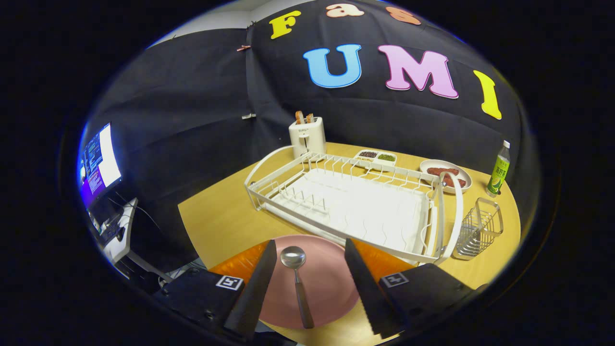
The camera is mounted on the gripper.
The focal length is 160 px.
Input: Estimate the distance from the camera to the spot at (205,204).
(a) 28.9 inches (b) 16.8 inches
Output: b
Input: How far into the scene is the orange mat at pixel (240,262), counting from the camera?
(a) 17.3 inches (b) 10.3 inches (c) 6.1 inches (d) 3.6 inches
Output: d
Input: camera to the pink plate at pixel (321,278) distance pls
(a) 56.5 inches (b) 29.1 inches (c) 14.9 inches (d) 7.7 inches
Output: d
Input: Is the white dish rack at pixel (355,202) located more distant from the camera compared to the divided dish at pixel (376,157)?
(a) No (b) Yes
Output: a
Input: What's the distance to the white toaster at pixel (308,137) from the camera position?
(a) 3.9 inches (b) 20.8 inches (c) 6.8 inches (d) 11.9 inches
Output: b
Input: Checking: how far is the spot at (333,95) from my camera right now?
(a) 27.5 inches (b) 9.3 inches (c) 13.3 inches (d) 19.2 inches
Output: a
